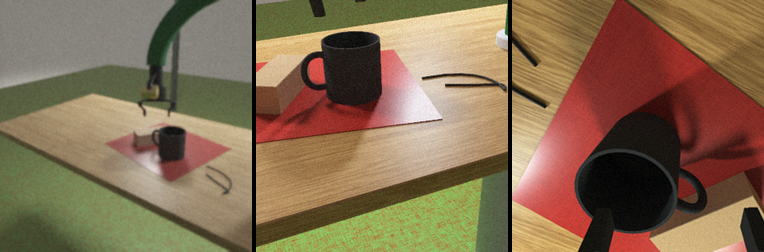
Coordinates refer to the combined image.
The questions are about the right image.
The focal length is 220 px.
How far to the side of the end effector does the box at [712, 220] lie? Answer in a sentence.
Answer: The left-right offset of the box at [712, 220] with respect to the end effector is 4.3 cm to the right.
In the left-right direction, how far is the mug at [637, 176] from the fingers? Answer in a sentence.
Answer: The off-center distance of the mug at [637, 176] from the gripper centerline is 4.8 cm to the left.
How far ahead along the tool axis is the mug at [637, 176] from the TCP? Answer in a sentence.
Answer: The mug at [637, 176] lies ahead of the gripper tips, along the gripper axis, by 13.5 cm.
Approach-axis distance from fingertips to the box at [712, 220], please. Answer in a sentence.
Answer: The gripper's remaining advance to be level with the box at [712, 220] is 8.5 cm.
